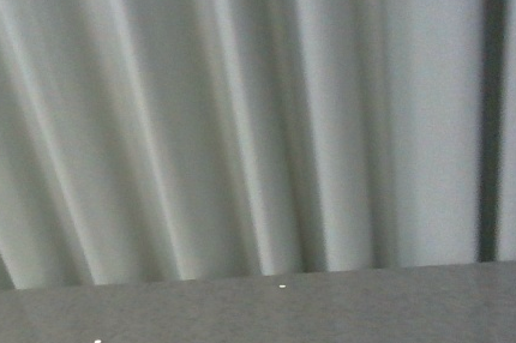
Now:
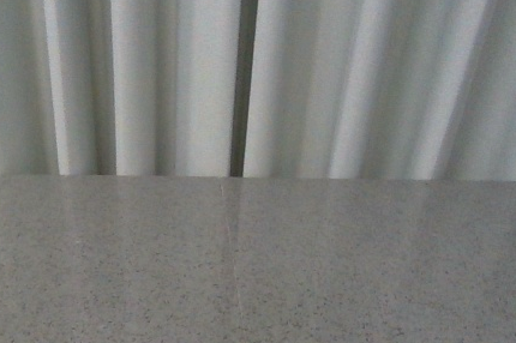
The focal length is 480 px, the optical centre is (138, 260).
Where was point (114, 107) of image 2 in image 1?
[320, 198]
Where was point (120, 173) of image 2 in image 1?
[333, 268]
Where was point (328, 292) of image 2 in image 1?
out of view
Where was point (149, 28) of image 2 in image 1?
[357, 111]
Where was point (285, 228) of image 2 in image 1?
out of view
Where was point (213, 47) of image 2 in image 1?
[443, 119]
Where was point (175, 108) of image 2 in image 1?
[396, 190]
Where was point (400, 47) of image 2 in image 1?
out of view
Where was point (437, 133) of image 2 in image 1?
out of view
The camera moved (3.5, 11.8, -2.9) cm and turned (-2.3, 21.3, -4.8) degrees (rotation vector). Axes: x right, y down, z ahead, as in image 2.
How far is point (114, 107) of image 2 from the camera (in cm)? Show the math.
In image 1: (320, 198)
Lens distortion: small
Without the rotation = (320, 198) rotated by (2.3, -21.3, 4.8) degrees = (139, 190)
Disparity in y = 190 - 107 = 83 px
Pixels from centre = 190 - 260 = -70 px
Depth = (focal length × move down - pixels from centre × move ahead) / disparity = (480 × 11.8 - (-70) × (-2.9)) / 83 = (5664 - 203) / 83 = 5461 / 83 = 65.8 cm
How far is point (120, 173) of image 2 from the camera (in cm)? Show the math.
In image 1: (333, 268)
Lens distortion: small
Without the rotation = (333, 268) rotated by (2.3, -21.3, 4.8) degrees = (144, 257)
Disparity in y = 257 - 173 = 84 px
Pixels from centre = 257 - 260 = -3 px
Depth = (focal length × move down - pixels from centre × move ahead) / disparity = (480 × 11.8 - (-3) × (-2.9)) / 84 = (5664 - 8.7) / 84 = 5655.3 / 84 = 67.3 cm
